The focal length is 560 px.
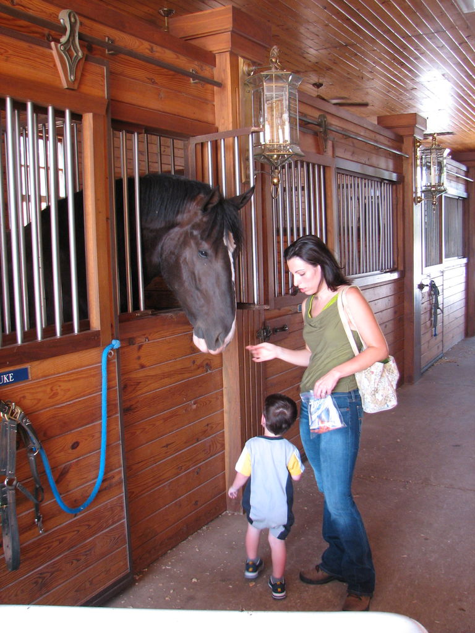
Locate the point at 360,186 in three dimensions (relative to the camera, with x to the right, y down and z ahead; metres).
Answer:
(0.99, -1.05, 4.56)

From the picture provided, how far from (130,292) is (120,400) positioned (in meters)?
0.44

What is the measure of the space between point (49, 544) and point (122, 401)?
1.72 ft

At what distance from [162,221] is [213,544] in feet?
4.63

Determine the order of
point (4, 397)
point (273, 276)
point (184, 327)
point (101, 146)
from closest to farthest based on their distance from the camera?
point (4, 397) → point (101, 146) → point (184, 327) → point (273, 276)

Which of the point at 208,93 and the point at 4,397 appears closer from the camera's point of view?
the point at 4,397

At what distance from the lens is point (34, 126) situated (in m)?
1.71

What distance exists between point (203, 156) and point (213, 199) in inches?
29.4

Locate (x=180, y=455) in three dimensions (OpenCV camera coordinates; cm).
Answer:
(-25, 61, 248)

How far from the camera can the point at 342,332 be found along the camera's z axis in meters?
1.93

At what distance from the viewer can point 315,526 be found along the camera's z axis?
263 centimetres

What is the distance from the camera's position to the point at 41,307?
1.77 meters

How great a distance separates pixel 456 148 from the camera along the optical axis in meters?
8.86

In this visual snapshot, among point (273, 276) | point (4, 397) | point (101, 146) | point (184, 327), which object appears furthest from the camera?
point (273, 276)

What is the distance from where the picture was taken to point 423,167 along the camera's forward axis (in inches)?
219

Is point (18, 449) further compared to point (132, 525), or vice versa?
point (132, 525)

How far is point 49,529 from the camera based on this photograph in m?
1.76

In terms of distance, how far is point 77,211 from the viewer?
2.14 metres

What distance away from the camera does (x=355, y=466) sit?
11.3 feet

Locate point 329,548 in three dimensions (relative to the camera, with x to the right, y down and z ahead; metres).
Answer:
(0.35, 0.89, 2.17)

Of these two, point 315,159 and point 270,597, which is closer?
point 270,597

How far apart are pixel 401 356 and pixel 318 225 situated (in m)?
2.39

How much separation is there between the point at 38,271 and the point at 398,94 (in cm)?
488
